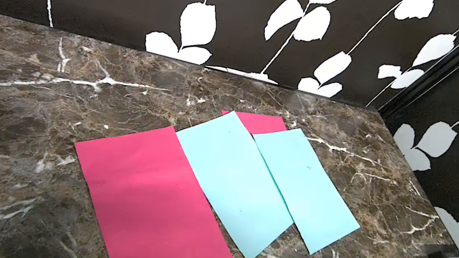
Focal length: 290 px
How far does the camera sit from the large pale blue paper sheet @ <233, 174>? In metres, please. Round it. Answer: 0.47 metres
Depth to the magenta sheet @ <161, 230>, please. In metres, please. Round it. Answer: 0.37 metres
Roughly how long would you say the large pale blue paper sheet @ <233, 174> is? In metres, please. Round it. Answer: 0.21 metres
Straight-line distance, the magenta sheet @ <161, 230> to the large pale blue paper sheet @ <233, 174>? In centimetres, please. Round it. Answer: 15 centimetres
